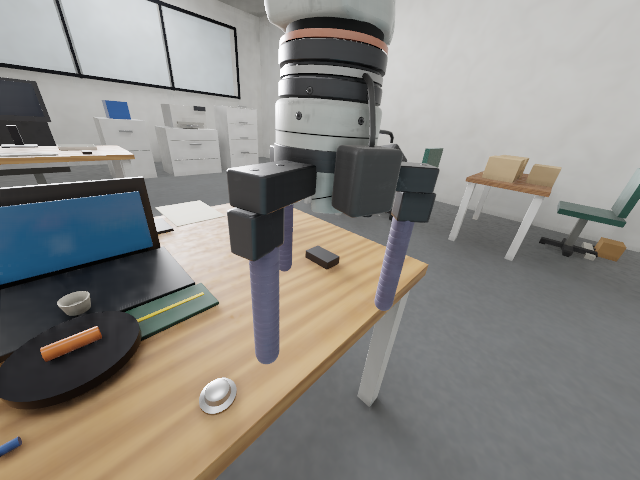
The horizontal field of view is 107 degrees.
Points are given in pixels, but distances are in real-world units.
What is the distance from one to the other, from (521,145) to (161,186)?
561.1 centimetres

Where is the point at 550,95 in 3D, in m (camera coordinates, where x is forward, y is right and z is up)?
(3.130, 3.037, 1.904)

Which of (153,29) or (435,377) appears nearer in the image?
(435,377)

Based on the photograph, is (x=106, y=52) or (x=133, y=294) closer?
(x=133, y=294)

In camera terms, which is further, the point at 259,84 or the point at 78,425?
the point at 259,84

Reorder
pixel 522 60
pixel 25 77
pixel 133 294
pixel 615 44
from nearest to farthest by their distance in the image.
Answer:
pixel 133 294, pixel 615 44, pixel 522 60, pixel 25 77

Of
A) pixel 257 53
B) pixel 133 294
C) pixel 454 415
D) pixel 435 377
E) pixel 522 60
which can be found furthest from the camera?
pixel 257 53

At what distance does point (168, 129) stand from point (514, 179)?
5249mm

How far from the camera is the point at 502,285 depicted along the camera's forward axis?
208.6 centimetres

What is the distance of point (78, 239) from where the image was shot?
588 millimetres

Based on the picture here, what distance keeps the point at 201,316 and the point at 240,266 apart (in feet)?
0.691

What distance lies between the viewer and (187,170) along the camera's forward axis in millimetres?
4730

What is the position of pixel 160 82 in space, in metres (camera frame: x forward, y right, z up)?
(5.218, -3.503, 3.459)

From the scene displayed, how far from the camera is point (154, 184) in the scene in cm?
402.5

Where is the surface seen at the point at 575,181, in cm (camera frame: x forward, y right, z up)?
(319.0, 343.0, 78.5)

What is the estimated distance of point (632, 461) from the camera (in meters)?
0.987

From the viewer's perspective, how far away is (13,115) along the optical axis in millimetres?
1907

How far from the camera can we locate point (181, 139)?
4.467 meters

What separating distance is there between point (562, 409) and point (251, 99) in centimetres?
812.3

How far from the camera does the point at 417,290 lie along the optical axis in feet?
6.321

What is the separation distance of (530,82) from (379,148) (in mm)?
4682

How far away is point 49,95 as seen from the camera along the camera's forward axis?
423.3 centimetres

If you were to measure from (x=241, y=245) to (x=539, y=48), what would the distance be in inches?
190.18
